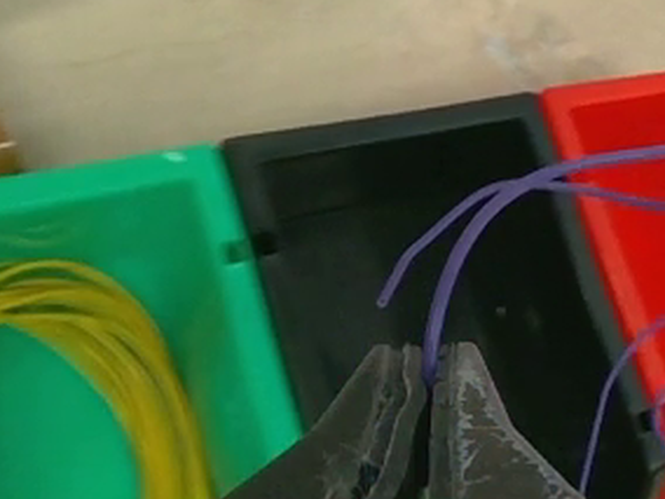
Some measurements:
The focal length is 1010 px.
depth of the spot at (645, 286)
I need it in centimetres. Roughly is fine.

45

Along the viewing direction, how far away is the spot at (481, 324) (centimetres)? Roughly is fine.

41

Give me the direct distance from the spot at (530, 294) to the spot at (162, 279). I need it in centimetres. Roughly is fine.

13

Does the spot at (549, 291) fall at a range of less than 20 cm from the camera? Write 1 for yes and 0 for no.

0

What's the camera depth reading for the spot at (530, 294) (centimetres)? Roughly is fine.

37

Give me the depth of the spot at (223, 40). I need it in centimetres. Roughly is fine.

41

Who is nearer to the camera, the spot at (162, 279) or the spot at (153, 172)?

spot at (153, 172)

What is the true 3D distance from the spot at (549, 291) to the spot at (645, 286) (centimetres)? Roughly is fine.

11

